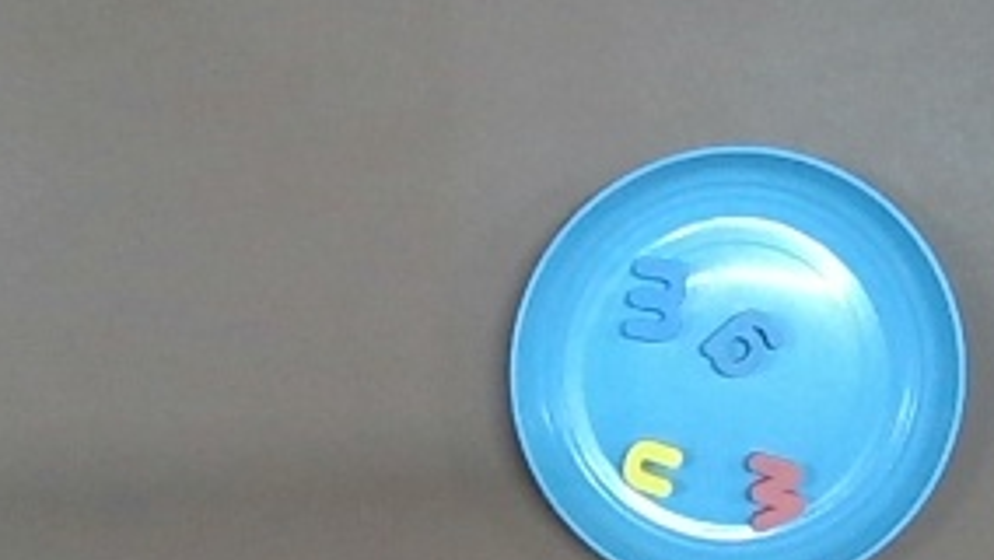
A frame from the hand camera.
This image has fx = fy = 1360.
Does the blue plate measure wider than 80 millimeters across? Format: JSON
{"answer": true}
